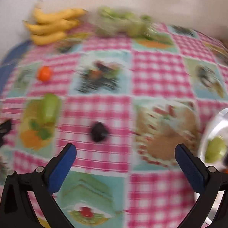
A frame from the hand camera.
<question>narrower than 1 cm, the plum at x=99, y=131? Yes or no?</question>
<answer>No.</answer>
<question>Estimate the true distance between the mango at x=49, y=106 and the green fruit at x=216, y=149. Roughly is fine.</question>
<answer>Around 27 cm.</answer>
